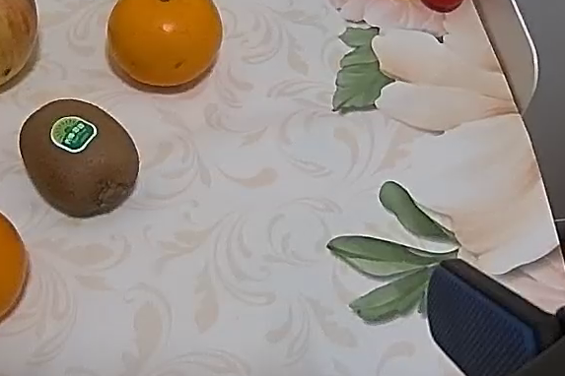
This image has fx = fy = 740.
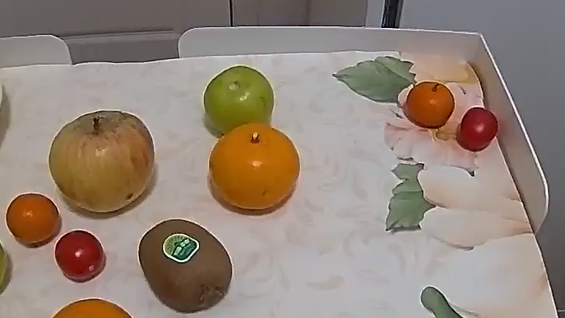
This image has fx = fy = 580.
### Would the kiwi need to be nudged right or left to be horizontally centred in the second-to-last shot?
right

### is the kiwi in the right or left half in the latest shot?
left

